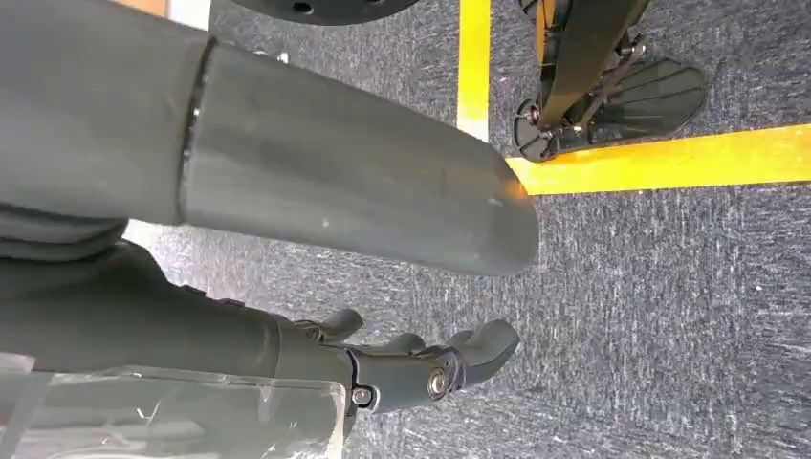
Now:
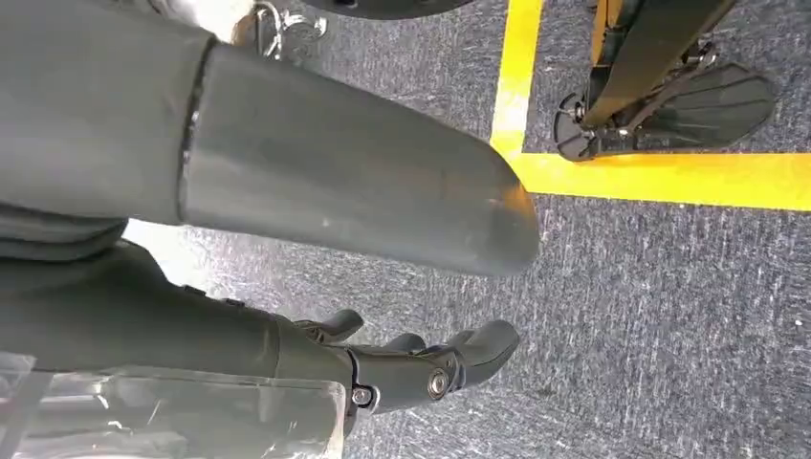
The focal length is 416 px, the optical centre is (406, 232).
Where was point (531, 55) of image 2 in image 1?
[485, 69]
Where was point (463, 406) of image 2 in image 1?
[458, 416]
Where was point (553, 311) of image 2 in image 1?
[534, 308]
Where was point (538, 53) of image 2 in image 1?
[492, 65]
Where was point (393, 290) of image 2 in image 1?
[377, 308]
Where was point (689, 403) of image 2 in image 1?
[672, 379]
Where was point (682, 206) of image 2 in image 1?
[640, 192]
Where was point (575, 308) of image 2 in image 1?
[555, 302]
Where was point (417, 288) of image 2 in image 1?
[400, 303]
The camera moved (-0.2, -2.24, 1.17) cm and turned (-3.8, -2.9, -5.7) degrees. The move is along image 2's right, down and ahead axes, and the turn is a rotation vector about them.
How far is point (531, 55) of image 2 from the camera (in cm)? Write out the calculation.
In image 1: (485, 69)
Lens distortion: small
Corrected for the turn = (485, 69) rotated by (3.8, 2.9, 5.7) degrees = (528, 44)
Parallax in y = 44 - 55 = -11 px
Pixels from centre = 44 - 232 = -188 px
Depth = (focal length * move down - pixels from centre * move ahead) / parallax = (416 * (-2.24) - (-188) * 1.17) / (-11) = (-931.84 - (-219.96)) / (-11) = -711.88 / (-11) = 64.7 cm
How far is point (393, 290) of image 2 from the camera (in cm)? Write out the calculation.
In image 1: (377, 308)
Lens distortion: small
Corrected for the turn = (377, 308) rotated by (3.8, 2.9, 5.7) degrees = (392, 278)
Parallax in y = 278 - 290 = -12 px
Pixels from centre = 278 - 232 = 46 px
Depth = (focal length * move down - pixels from centre * move ahead) / parallax = (416 * (-2.24) - 46 * 1.17) / (-12) = (-931.84 - 53.82) / (-12) = -985.66 / (-12) = 82.1 cm
